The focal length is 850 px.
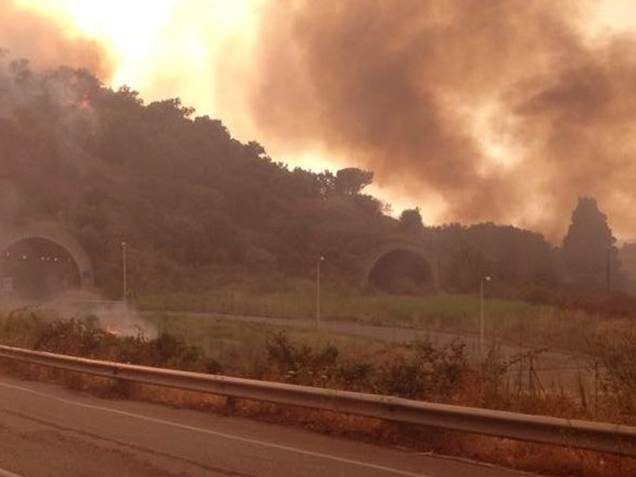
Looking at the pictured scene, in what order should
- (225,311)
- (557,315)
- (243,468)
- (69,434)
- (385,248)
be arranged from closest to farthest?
(243,468)
(69,434)
(557,315)
(225,311)
(385,248)

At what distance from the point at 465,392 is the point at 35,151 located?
71.4m

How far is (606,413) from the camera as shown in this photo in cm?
889

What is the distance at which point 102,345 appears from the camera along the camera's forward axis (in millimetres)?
18725

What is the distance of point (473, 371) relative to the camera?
37.2ft

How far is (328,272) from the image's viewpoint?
76.6 m

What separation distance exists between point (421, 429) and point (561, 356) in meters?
18.5

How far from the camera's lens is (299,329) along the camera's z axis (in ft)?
129

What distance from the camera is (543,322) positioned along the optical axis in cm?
3664

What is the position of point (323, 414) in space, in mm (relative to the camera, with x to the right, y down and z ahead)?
(66, 2220, 10727)

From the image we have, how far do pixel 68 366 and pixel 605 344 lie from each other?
30.2 feet

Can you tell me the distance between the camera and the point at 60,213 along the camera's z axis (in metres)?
70.1

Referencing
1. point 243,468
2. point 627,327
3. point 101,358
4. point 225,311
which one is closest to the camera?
point 243,468

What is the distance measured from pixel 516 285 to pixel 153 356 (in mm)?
34384

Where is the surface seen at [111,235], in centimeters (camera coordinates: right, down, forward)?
(-1655, -26, 6822)

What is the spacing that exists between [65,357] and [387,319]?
3305cm

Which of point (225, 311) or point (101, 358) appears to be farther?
point (225, 311)

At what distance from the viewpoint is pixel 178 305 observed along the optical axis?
51.4 meters

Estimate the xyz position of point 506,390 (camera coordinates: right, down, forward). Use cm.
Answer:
(231, 186, 1044)

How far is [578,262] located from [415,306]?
1161 centimetres

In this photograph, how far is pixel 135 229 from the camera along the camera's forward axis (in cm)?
7491

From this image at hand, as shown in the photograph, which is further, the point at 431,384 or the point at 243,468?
the point at 431,384

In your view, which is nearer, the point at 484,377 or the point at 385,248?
the point at 484,377
